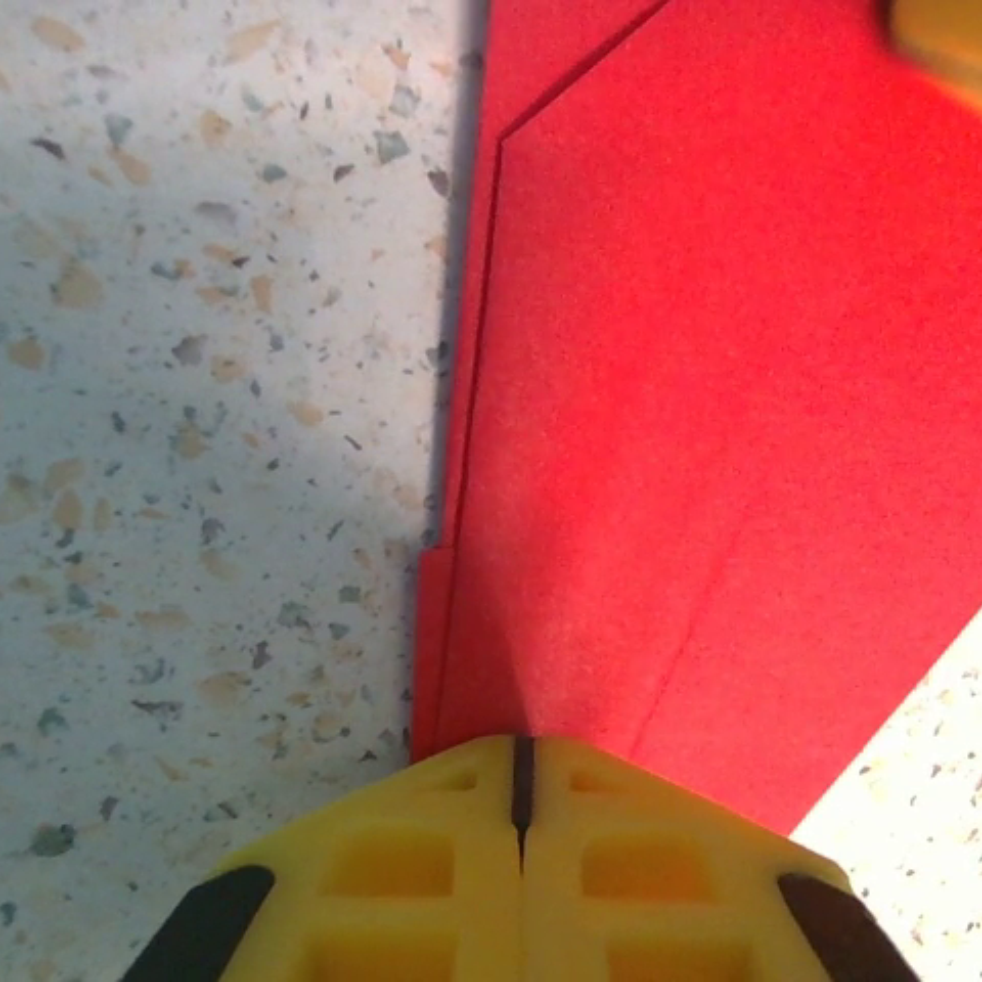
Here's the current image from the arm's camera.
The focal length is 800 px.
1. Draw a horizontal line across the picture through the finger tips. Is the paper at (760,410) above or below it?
Above.
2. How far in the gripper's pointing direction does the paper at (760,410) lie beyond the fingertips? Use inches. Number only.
1.0
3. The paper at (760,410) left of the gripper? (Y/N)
N.
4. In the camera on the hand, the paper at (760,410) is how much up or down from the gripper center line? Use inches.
up 1.5
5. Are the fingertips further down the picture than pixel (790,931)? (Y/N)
N.
